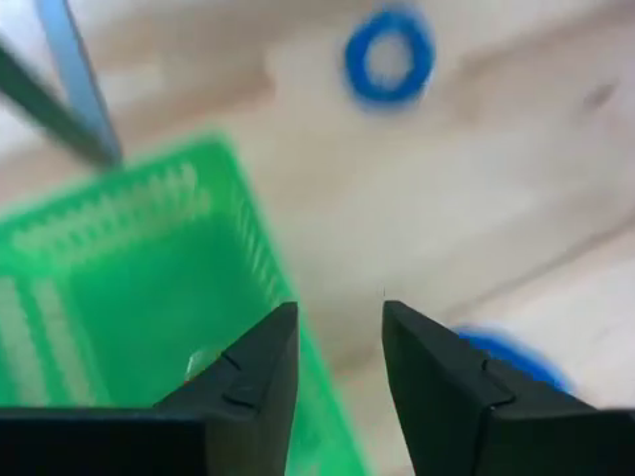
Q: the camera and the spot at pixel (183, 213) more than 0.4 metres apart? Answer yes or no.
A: No
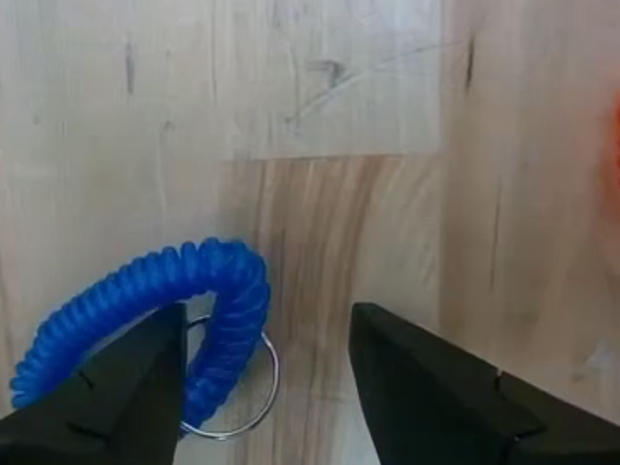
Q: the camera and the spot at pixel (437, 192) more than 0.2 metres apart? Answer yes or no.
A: No
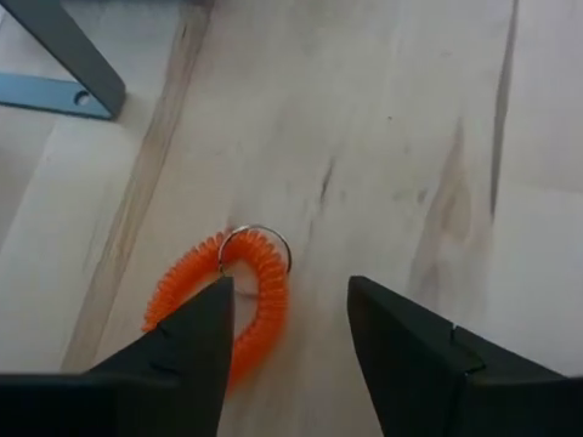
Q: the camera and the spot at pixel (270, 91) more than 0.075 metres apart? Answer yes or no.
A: Yes
